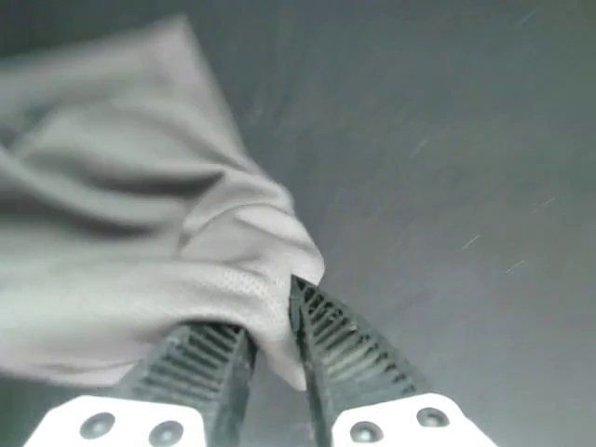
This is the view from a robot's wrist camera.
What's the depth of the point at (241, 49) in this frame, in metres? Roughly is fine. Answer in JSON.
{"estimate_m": 0.23}
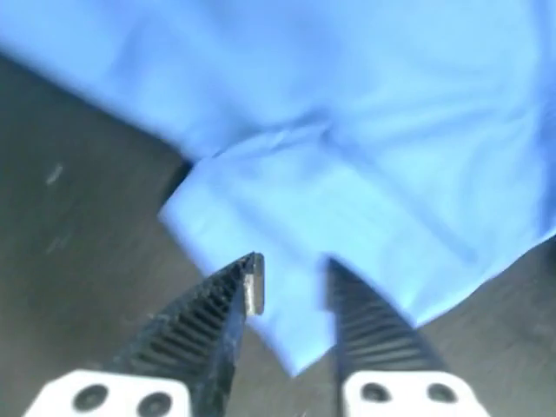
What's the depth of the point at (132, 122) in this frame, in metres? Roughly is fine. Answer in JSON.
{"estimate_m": 0.17}
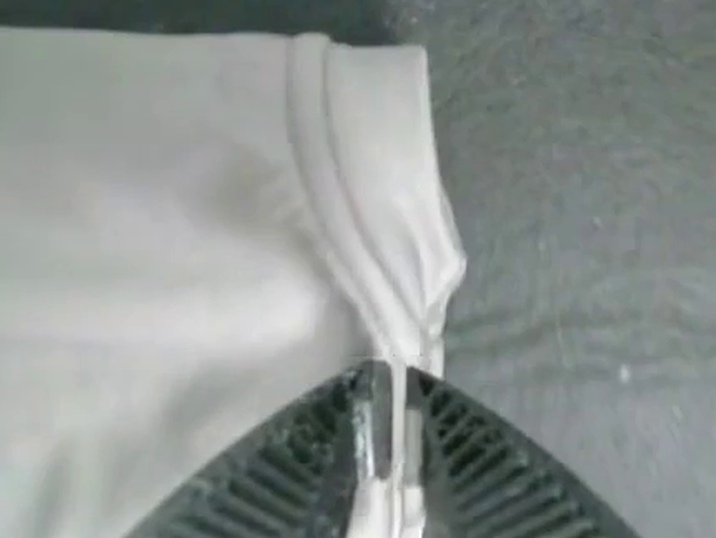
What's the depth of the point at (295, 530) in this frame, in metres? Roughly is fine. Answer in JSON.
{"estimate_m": 0.09}
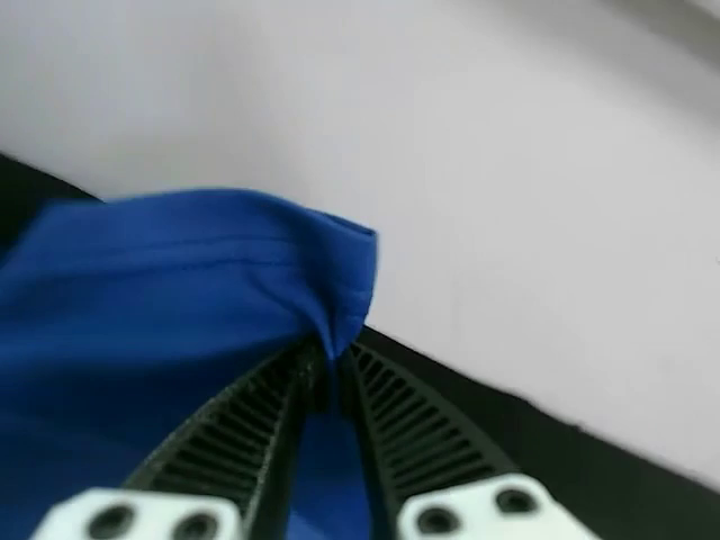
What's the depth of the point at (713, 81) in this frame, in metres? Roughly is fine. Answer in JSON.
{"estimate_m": 0.25}
